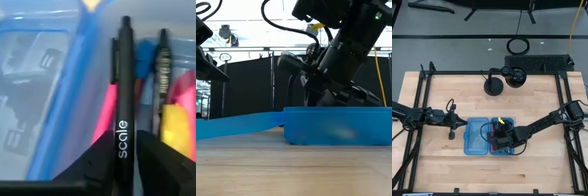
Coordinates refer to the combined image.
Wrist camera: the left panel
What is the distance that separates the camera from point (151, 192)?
79mm

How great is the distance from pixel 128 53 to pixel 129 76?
0.47 inches

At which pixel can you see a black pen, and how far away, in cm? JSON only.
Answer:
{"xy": [123, 108], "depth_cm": 9.4}

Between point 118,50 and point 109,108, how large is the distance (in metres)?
0.034

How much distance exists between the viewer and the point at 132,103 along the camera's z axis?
0.095m

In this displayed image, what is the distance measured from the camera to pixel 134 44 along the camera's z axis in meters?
0.105

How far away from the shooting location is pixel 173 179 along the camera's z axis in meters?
0.059

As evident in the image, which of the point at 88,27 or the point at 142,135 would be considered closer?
the point at 142,135

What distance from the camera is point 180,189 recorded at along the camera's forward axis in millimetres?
55

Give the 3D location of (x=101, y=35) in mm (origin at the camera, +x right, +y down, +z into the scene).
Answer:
(2, -43, 144)

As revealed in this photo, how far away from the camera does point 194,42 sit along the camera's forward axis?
0.383ft

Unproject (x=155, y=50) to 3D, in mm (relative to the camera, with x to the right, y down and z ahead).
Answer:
(33, -27, 119)

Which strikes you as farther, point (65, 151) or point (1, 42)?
point (1, 42)

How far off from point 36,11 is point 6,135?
0.342 ft

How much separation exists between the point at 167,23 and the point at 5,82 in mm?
132

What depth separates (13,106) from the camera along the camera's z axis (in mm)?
165

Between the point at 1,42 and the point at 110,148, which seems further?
the point at 1,42

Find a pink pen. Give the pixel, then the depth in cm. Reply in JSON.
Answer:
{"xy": [105, 121], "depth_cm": 11.9}

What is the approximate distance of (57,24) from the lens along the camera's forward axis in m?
0.163
